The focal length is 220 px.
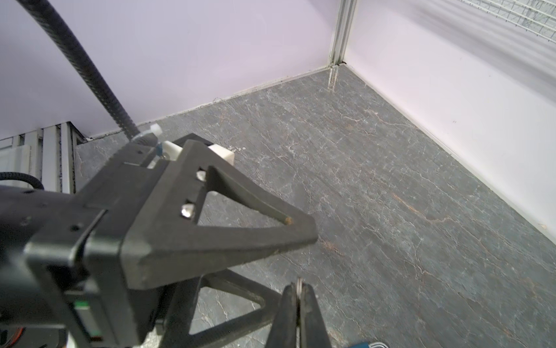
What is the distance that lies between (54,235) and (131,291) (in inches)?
1.11

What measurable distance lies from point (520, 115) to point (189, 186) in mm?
570

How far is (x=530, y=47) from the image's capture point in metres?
0.336

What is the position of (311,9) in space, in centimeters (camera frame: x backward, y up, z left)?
(-57.8, 40.9, -9.0)

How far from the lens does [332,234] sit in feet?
1.232

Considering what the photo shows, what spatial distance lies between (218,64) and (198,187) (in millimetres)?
546

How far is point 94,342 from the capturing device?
9.1 centimetres

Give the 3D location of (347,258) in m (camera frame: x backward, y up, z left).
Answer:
(-0.353, -0.128, -0.114)

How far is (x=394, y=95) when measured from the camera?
584 millimetres

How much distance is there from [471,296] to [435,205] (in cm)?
14.7

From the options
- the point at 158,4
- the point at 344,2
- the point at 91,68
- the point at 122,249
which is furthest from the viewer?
the point at 344,2

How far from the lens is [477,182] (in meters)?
0.433

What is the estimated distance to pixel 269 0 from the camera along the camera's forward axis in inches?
20.45

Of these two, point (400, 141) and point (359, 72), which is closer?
point (400, 141)

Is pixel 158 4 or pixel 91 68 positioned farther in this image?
pixel 158 4

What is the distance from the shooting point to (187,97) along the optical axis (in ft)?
1.920

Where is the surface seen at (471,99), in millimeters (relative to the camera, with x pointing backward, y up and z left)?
(-433, 148, -408)

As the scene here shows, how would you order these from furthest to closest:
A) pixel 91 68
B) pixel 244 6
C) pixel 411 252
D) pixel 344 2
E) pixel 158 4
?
pixel 344 2
pixel 244 6
pixel 158 4
pixel 411 252
pixel 91 68

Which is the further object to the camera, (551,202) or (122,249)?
(551,202)

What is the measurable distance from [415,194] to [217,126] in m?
0.445

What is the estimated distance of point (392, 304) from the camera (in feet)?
1.033

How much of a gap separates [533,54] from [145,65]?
2.407 ft

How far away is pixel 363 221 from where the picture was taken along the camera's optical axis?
1.273 ft
